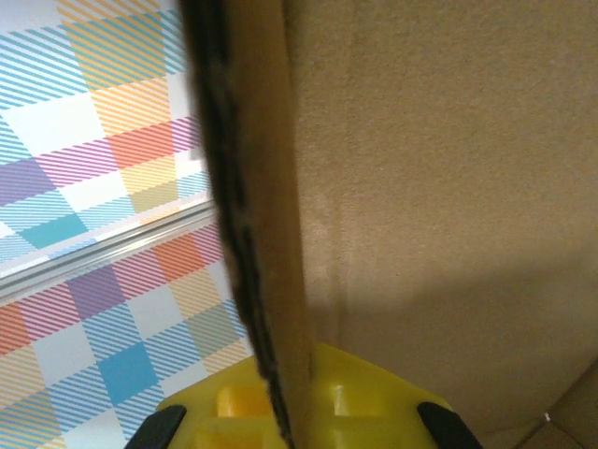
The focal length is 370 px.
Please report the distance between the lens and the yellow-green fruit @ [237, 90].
No yellow-green fruit in view, so I can't say.
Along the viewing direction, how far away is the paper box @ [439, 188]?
4 inches from the camera.
